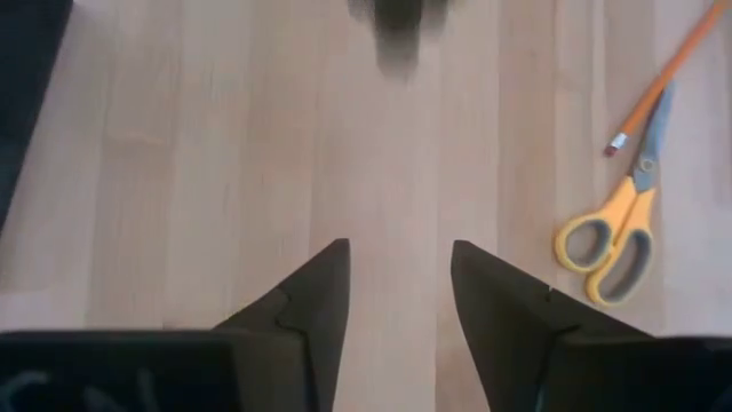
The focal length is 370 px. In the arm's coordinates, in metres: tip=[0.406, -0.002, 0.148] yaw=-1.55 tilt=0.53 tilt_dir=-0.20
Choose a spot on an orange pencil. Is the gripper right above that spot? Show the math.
Orange pencil: pixel (670, 74)
Spot straight below the gripper: (352, 267)
Offset right in the image: about 0.264 m
Offset up in the image: about 0.158 m
Image right, in the arm's axes = (cos(yaw), sin(yaw)) = (cos(-1.55), sin(-1.55)) = (0.021, -1.000)
Image up, in the arm's axes = (-sin(yaw), cos(yaw)) = (1.000, 0.021)
Move = offset right * image right + offset up * image up = 0.264 * (0.021, -1.000) + 0.158 * (1.000, 0.021) = (0.164, -0.261) m
Target = tip + move = (0.406, -0.002) + (0.164, -0.261) = (0.570, -0.263) m
Length of the move = sqrt(0.164^2 + (-0.261)^2) = 0.308 m
Lined up (within 0.02 m)? 0.308 >= 0.02, so no
